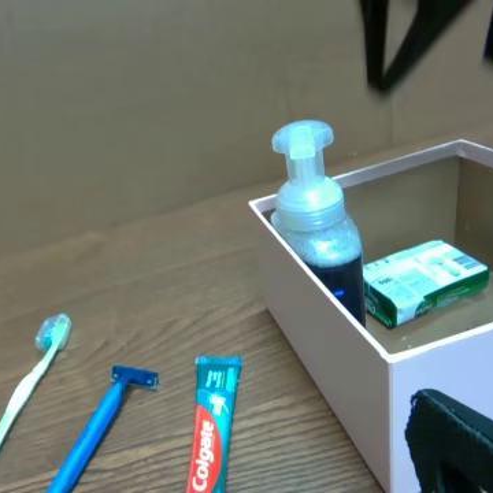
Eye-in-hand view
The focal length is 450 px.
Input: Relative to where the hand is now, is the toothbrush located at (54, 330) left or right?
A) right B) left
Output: B)
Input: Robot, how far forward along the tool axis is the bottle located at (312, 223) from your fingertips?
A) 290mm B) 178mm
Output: B)
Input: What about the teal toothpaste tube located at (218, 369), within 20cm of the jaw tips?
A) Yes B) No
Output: B)
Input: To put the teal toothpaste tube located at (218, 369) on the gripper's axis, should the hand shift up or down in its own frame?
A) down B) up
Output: A)
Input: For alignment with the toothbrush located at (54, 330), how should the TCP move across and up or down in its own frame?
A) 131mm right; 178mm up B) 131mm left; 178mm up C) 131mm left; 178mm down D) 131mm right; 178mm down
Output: C)
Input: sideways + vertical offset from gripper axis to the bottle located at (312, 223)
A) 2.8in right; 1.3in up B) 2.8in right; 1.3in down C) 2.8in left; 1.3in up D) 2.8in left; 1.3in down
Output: B)
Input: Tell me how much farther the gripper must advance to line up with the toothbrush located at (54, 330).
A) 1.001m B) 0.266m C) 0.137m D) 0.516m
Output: B)
